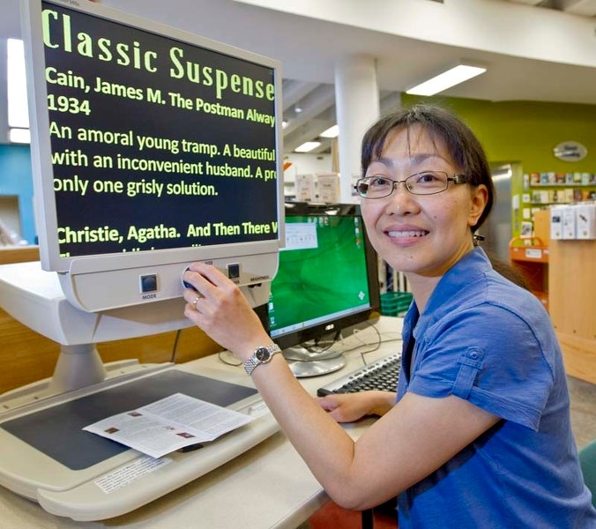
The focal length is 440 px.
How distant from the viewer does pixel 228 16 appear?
10.3ft

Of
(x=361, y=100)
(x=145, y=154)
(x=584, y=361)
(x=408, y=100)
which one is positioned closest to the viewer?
(x=145, y=154)

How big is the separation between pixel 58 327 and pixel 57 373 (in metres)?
0.27

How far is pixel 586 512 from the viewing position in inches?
28.3

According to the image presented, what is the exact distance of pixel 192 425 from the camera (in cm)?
72

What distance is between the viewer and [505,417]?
581mm

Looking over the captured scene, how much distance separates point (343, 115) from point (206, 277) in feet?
12.5

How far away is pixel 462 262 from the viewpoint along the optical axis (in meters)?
0.76

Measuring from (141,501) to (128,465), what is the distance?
3.0 inches

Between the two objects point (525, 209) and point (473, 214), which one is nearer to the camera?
point (473, 214)

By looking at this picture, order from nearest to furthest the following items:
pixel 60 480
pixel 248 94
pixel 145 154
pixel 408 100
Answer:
1. pixel 60 480
2. pixel 145 154
3. pixel 248 94
4. pixel 408 100

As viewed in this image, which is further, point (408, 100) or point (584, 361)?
point (408, 100)

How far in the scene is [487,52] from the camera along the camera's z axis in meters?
3.96

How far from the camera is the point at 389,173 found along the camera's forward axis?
31.2 inches

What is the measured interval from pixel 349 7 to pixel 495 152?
3756 millimetres

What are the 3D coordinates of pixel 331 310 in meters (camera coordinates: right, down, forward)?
(0.10, 0.13, 1.28)

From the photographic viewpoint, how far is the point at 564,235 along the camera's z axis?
10.2 feet

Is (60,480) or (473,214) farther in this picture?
(473,214)

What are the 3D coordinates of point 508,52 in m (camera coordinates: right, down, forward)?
(1.91, -1.93, 4.02)

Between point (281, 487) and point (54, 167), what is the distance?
0.57 meters

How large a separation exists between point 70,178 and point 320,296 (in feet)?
2.46

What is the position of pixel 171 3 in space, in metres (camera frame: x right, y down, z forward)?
(-0.84, -1.74, 2.95)

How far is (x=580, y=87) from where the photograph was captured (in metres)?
5.34
